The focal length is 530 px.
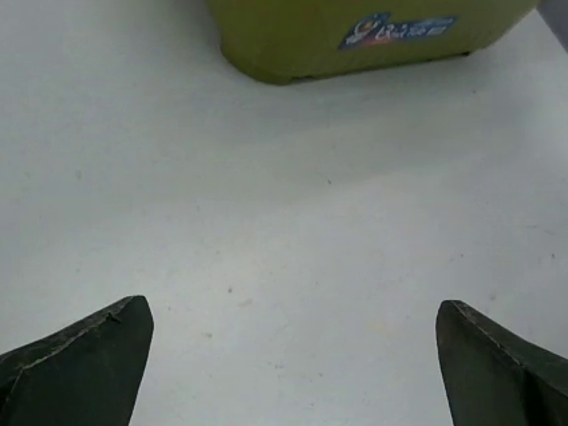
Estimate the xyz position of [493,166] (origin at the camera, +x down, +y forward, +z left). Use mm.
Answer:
(-48, 543, -219)

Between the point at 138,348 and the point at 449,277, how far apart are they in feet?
1.239

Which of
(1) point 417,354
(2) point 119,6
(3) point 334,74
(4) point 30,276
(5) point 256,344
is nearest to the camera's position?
(4) point 30,276

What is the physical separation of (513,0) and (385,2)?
0.167 meters

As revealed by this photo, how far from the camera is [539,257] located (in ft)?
1.691

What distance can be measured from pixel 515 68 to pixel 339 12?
0.330 m

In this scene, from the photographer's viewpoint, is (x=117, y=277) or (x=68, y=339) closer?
(x=68, y=339)

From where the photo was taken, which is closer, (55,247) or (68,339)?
(68,339)

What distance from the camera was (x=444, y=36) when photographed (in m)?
0.501

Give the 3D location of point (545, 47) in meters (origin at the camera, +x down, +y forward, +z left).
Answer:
(-0.208, 0.659, -0.330)

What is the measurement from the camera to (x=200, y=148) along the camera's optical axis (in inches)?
17.18

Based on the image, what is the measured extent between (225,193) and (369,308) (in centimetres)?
15.0

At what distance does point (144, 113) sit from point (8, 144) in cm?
10.0

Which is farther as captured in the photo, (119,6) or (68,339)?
(119,6)

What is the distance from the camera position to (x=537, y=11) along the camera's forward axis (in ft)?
2.401

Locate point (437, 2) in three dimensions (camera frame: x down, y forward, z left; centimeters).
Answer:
(-16.8, 42.4, -12.3)

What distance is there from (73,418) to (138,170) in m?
0.323

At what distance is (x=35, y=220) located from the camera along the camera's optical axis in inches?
14.61

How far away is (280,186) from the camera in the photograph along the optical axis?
448 mm

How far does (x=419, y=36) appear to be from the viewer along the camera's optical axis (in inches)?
18.84

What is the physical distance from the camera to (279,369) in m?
0.385

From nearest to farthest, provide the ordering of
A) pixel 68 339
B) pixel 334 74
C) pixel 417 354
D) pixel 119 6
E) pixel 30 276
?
pixel 68 339 < pixel 30 276 < pixel 417 354 < pixel 119 6 < pixel 334 74

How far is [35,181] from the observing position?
382mm
